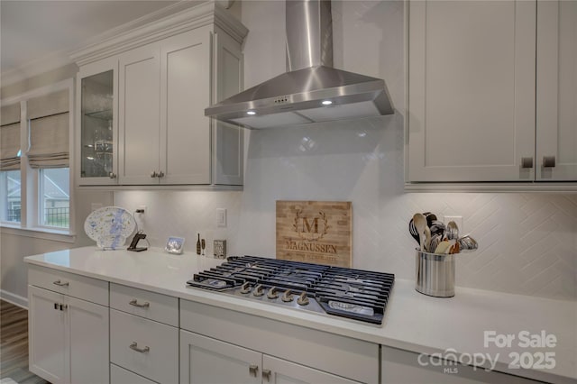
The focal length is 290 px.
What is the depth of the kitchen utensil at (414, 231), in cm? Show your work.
Edges: (410, 219), (419, 243)
Actual size ≈ 12.6 cm
Apparent size = √((419 − 410)² + (243 − 219)²) = 26 px
Depth = focal length × actual size / apparent size = 290 × 12.6 / 26 = 140.5 cm
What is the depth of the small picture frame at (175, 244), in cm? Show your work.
Edges: (165, 246), (183, 246)
Actual size ≈ 13.6 cm
Apparent size = 183 − 165 = 18 px
Depth = focal length × actual size / apparent size = 290 × 13.6 / 18 = 219.1 cm
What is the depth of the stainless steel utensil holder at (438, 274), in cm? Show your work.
Edges: (434, 253), (435, 297)
Actual size ≈ 19.5 cm
Apparent size = √((435 − 434)² + (297 − 253)²) = 44 px
Depth = focal length × actual size / apparent size = 290 × 19.5 / 44 = 128.5 cm
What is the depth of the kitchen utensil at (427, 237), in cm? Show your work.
Edges: (427, 226), (427, 251)
Actual size ≈ 11.4 cm
Apparent size = 251 − 226 = 25 px
Depth = focal length × actual size / apparent size = 290 × 11.4 / 25 = 132.2 cm
